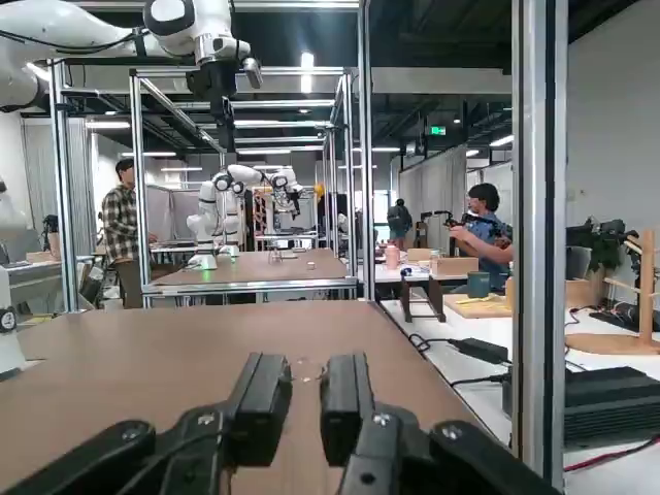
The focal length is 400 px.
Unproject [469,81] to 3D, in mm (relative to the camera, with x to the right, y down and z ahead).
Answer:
(1915, -2384, 5562)

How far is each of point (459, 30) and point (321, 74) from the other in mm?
3340

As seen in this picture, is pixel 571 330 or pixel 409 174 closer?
pixel 571 330

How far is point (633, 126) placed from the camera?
3831 millimetres

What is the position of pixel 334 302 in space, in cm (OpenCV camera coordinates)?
(0.6, 20.3, 159.4)

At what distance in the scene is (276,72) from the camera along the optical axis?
91.39 inches

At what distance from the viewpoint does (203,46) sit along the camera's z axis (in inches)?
33.36

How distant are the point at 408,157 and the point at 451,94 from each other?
1.196 metres

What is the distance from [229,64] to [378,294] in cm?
170.0

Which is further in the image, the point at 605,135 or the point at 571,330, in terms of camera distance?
the point at 605,135

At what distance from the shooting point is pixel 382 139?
6458mm

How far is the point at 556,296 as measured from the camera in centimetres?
42.1

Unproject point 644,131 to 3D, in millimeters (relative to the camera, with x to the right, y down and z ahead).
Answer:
(2941, -1139, 3742)

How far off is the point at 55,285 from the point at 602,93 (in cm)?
603.6

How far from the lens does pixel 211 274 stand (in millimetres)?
2665

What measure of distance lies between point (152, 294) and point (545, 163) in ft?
7.296

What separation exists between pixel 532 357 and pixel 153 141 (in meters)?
6.869

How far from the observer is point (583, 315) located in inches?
51.41

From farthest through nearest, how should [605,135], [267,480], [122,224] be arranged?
[605,135] → [122,224] → [267,480]

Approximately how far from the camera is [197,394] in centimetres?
76.0

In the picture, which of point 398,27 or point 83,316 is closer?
point 83,316

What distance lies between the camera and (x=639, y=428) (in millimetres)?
572

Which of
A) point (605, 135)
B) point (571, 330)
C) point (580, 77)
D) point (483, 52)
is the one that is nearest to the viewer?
point (571, 330)
